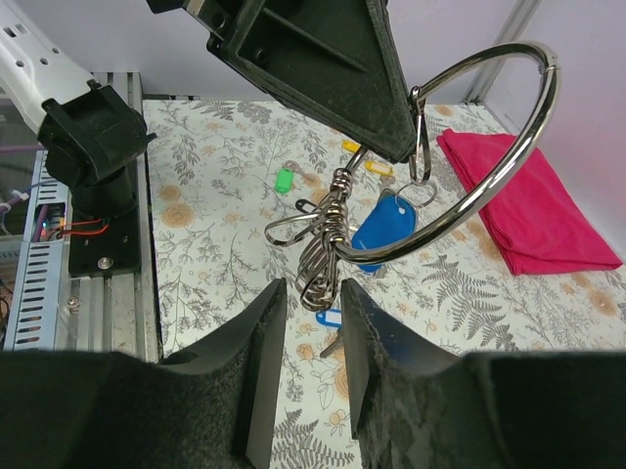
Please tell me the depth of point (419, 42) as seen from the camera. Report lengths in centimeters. Depth: 75.6 centimeters.
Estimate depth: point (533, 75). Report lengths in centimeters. It's about 76.6 centimeters away.
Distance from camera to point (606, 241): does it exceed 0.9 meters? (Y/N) N
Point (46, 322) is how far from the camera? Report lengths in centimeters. About 36.8 centimeters.
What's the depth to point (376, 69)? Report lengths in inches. The depth is 5.9 inches.
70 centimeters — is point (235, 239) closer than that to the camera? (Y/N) Y
